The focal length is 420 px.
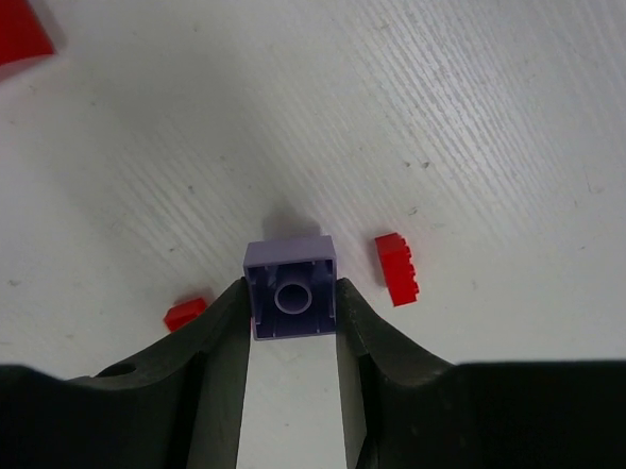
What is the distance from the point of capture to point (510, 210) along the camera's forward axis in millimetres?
165

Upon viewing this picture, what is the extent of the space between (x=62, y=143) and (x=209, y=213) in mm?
60

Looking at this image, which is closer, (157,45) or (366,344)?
(366,344)

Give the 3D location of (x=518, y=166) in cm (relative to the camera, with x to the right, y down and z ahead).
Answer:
(7.8, -2.6, 15.9)

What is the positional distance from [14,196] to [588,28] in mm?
219

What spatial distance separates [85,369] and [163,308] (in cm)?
5.2

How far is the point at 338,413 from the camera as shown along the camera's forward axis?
20.3 cm

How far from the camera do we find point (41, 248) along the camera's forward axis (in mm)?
170

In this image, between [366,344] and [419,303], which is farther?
[419,303]

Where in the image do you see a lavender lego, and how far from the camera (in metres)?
[290, 288], 0.148 metres

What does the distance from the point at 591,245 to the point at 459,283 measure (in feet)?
0.180

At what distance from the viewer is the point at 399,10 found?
139 millimetres

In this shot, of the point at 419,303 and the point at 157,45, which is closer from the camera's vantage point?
the point at 157,45

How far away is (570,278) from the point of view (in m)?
0.176

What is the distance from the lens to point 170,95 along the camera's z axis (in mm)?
149

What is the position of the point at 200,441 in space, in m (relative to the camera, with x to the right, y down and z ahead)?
(-0.021, 0.039, 0.079)

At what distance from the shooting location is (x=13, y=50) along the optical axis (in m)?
0.128

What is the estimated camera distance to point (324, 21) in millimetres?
141
